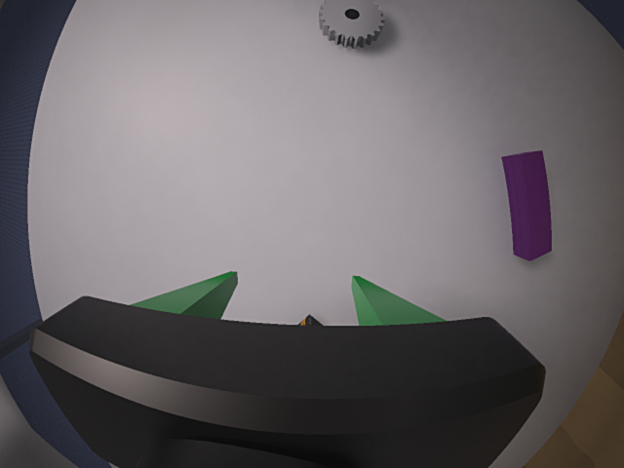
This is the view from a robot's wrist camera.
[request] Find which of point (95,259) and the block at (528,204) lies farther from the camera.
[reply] I think point (95,259).
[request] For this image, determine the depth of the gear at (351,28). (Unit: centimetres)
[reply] Approximately 17.2 centimetres.
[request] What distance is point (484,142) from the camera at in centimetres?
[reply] Roughly 20.2 centimetres.
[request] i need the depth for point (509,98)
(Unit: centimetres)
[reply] It's 19.2 centimetres away.
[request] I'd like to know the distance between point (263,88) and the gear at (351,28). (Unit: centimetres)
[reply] 9.4 centimetres
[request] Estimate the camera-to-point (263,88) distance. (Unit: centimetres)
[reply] Maybe 20.0 centimetres.
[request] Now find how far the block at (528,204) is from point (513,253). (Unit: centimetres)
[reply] That's roughly 6.2 centimetres.
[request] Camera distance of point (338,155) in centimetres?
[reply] Roughly 21.0 centimetres.
